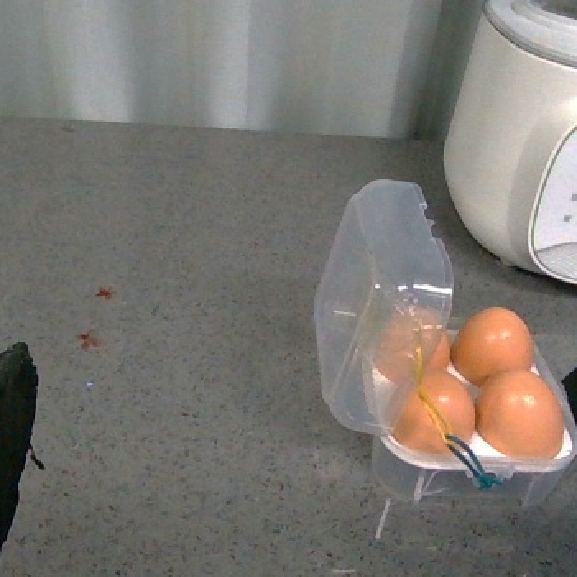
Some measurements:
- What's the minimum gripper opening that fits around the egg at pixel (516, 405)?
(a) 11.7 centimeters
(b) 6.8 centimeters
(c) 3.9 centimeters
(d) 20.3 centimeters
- c
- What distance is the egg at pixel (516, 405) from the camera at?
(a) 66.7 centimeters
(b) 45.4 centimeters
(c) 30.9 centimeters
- c
